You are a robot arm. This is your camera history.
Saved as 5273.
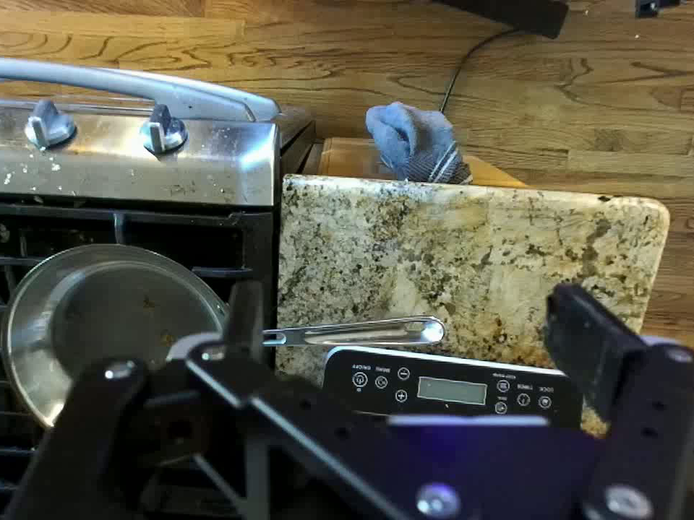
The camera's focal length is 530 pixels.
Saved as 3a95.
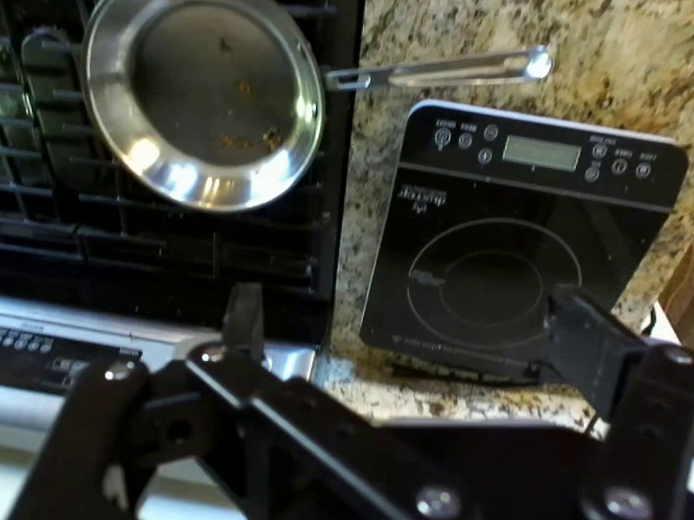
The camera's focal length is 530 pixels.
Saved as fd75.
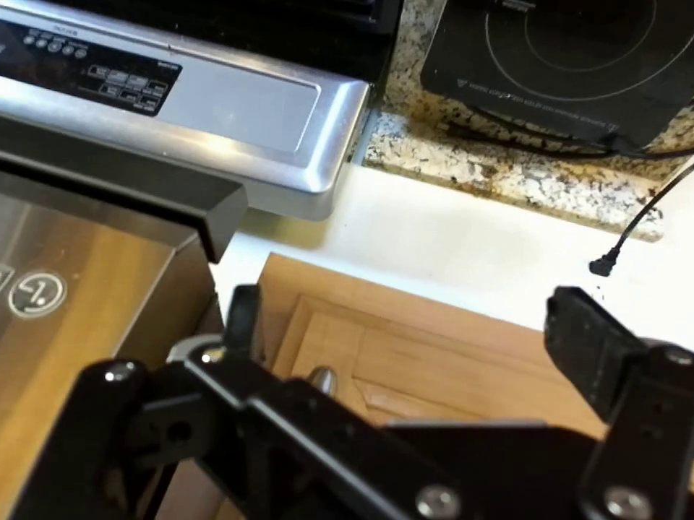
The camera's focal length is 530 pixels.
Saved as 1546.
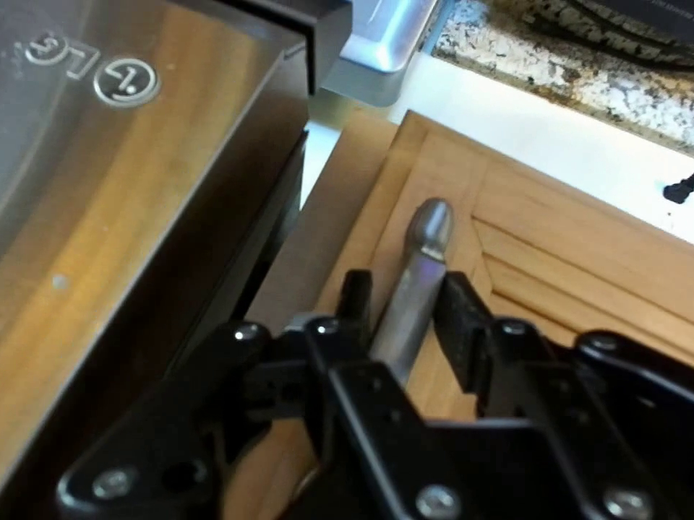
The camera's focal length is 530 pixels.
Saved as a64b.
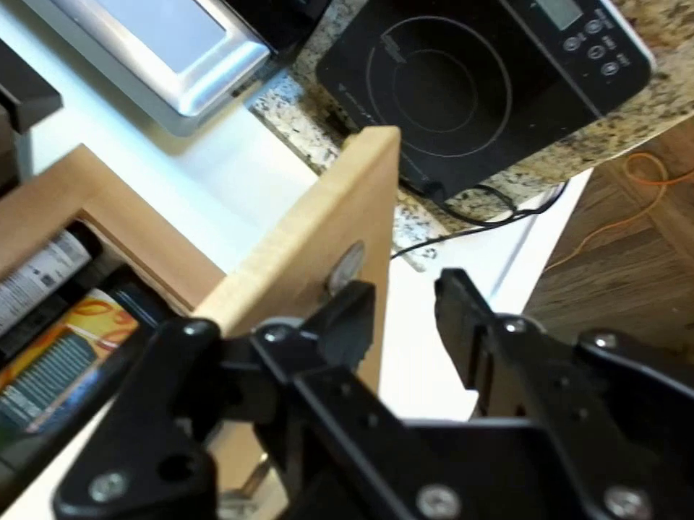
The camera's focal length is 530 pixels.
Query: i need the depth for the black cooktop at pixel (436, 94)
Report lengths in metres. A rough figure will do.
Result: 0.73 metres
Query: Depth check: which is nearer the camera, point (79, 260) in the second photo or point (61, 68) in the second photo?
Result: point (61, 68) in the second photo
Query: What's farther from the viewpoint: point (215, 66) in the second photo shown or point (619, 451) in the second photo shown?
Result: point (215, 66) in the second photo shown
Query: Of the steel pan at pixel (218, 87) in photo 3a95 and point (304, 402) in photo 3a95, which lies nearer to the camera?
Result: point (304, 402) in photo 3a95
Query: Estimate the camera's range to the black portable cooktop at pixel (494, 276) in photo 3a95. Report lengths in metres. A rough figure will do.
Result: 0.66 metres
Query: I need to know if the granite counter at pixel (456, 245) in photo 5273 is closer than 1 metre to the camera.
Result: yes
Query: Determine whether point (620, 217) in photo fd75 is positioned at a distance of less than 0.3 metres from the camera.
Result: no
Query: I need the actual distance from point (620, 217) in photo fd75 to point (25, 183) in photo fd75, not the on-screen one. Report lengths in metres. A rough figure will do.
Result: 0.74 metres
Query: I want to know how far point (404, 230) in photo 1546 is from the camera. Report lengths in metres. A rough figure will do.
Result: 0.21 metres
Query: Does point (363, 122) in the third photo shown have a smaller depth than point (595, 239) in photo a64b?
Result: yes
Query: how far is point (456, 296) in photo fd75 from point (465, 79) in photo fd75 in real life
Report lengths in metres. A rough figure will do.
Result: 0.27 metres
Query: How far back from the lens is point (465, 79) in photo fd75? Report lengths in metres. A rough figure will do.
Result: 0.66 metres
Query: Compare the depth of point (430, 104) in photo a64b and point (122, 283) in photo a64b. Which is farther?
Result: point (430, 104) in photo a64b
